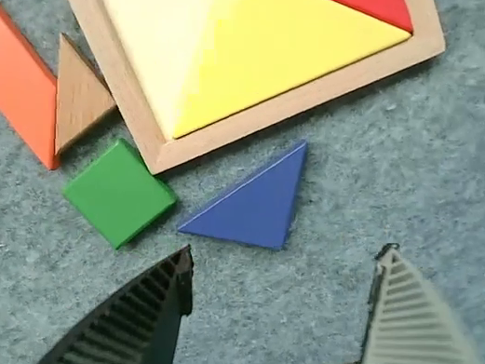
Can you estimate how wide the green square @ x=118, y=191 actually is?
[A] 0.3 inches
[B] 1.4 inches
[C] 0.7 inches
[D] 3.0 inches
[B]
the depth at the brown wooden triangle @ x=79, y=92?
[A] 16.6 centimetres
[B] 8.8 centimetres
[A]
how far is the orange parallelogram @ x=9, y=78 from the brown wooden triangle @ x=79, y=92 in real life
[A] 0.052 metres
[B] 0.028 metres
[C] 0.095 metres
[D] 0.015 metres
[B]
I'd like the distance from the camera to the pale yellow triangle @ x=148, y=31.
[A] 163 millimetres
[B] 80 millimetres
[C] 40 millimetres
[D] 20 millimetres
[A]
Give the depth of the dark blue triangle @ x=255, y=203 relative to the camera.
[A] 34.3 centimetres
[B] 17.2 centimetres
[B]
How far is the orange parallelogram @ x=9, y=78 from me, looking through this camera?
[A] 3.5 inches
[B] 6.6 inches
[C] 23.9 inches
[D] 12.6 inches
[B]
